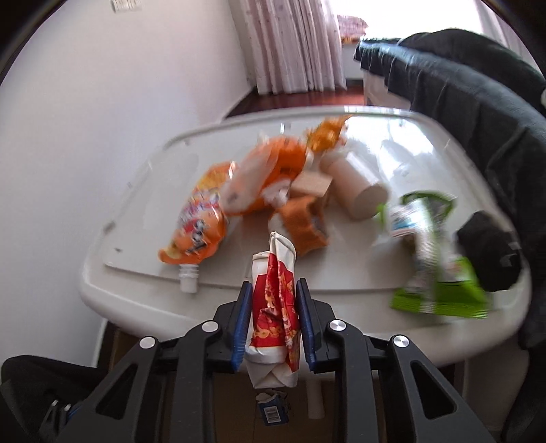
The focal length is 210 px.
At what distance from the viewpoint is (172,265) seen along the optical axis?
0.682 ft

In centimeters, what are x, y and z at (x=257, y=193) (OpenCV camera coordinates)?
(-1.5, -3.4, 16.8)

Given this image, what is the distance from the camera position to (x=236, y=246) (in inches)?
8.21

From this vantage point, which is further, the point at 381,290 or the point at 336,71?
the point at 336,71

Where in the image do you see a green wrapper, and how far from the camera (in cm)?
[433, 273], 10.6 cm

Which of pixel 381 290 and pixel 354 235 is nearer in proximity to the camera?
pixel 381 290

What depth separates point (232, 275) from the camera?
0.188 meters

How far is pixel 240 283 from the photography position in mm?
181

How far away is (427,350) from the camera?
0.355 feet

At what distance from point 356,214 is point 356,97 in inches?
67.01

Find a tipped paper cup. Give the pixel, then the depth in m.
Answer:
(355, 191), 0.177 m

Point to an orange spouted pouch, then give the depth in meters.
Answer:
(201, 225), 0.188 meters

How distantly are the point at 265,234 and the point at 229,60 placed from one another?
1670 millimetres

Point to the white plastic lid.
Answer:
(189, 279)

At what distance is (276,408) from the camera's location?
318mm

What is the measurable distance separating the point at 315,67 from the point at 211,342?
1.995 m

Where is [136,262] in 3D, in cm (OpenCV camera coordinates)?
(-17.5, 3.3, 22.2)

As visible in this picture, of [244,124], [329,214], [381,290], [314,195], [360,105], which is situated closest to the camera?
[381,290]

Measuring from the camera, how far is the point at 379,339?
0.070 meters

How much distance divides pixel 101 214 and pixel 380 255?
716 mm

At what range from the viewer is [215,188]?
21.9 centimetres
